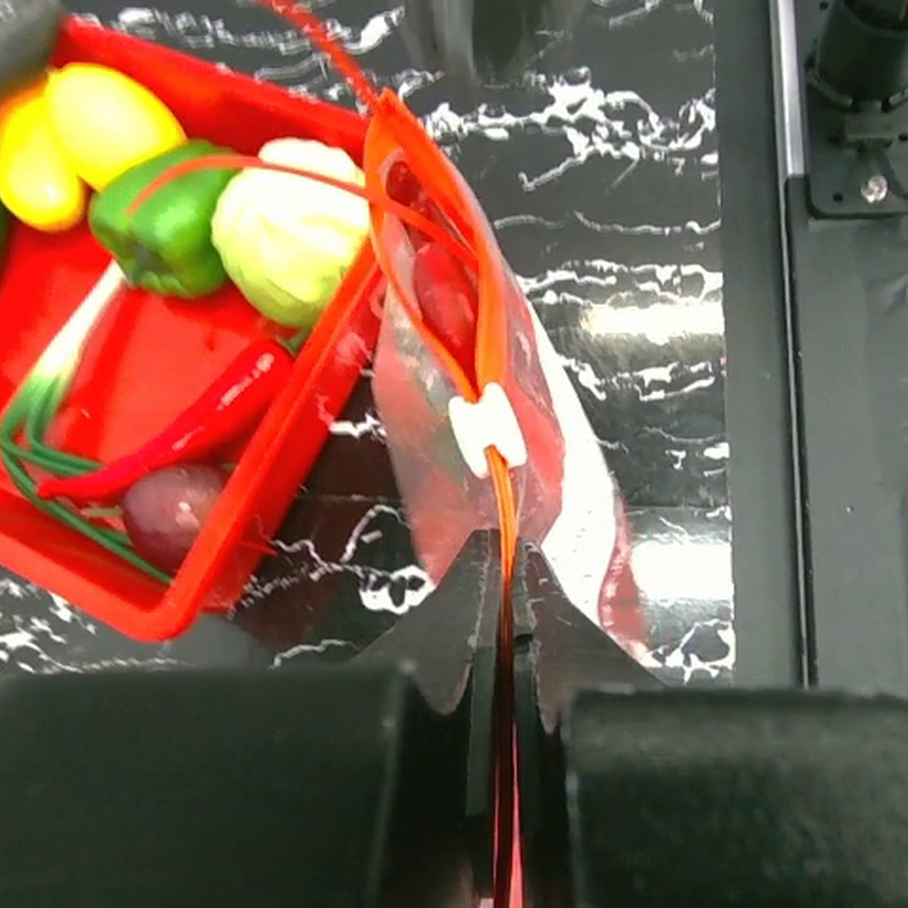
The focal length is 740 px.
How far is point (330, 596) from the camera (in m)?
0.414
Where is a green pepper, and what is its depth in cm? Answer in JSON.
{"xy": [165, 254], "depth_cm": 41.1}
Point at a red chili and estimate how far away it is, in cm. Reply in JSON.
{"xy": [244, 388], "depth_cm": 41.3}
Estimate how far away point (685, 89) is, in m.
0.475
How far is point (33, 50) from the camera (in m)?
0.433
